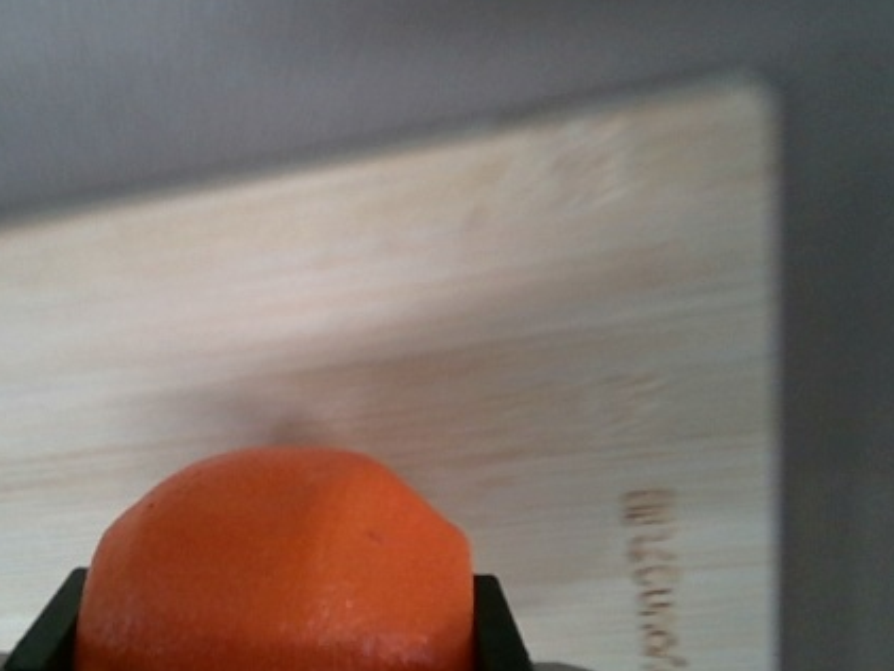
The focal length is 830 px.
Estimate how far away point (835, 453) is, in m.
0.187
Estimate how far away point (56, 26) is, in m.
0.165
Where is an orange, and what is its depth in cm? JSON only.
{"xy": [274, 657], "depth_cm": 11.4}
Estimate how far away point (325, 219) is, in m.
0.166
